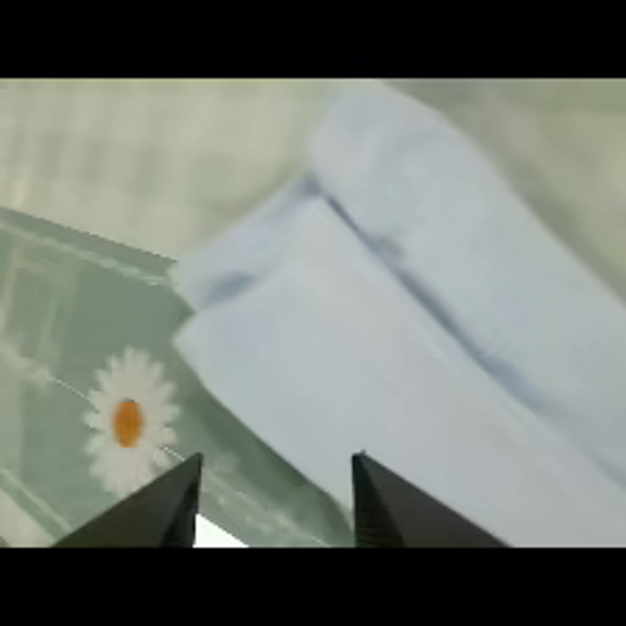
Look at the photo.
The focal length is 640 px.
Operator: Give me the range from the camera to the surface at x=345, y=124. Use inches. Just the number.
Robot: 13.5
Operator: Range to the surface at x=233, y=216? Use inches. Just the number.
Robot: 15.8
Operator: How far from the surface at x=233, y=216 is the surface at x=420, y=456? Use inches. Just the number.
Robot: 7.4
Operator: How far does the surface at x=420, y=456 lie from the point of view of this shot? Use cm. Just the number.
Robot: 32.4
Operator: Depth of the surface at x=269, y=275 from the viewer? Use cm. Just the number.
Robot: 38.2
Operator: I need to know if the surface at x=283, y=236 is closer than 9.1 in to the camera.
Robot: nope
